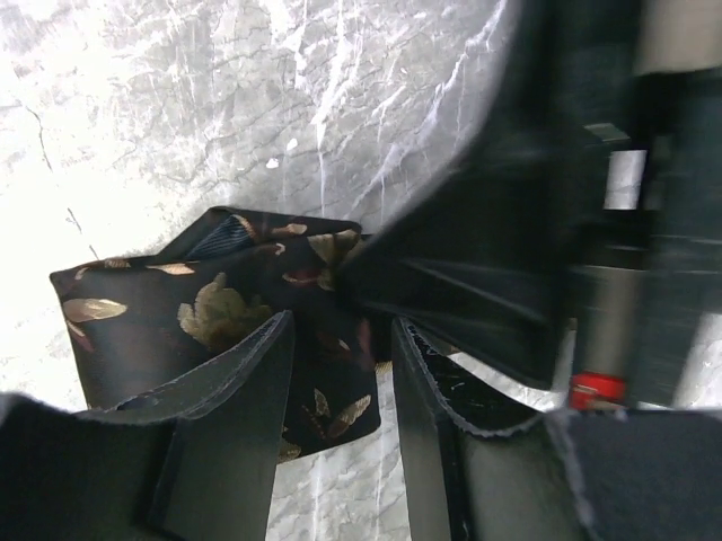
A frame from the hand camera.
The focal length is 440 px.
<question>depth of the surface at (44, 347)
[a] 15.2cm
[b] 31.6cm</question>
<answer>[a]</answer>
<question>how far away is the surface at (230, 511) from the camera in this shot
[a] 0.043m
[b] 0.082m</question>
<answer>[b]</answer>
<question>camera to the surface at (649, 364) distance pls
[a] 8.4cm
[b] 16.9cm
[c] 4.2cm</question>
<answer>[a]</answer>
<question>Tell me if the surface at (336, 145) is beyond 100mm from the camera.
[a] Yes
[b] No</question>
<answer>[a]</answer>
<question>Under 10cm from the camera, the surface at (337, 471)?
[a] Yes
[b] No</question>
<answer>[b]</answer>
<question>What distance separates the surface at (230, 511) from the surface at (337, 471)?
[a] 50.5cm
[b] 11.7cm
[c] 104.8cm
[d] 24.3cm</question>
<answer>[b]</answer>
